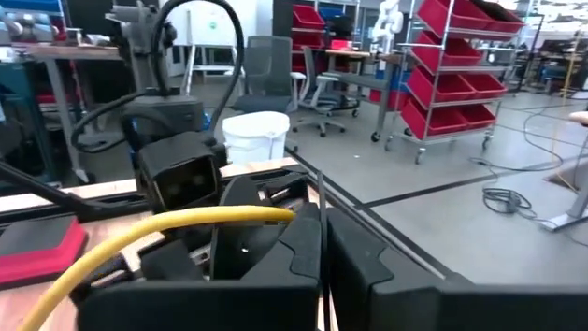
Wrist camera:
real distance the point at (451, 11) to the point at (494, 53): 1.0 metres.
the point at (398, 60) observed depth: 3.2 metres.
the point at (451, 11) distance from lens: 2.6 metres.
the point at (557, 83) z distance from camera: 4.8 metres.
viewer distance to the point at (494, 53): 3.2 metres.
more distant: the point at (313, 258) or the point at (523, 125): The point at (523, 125).
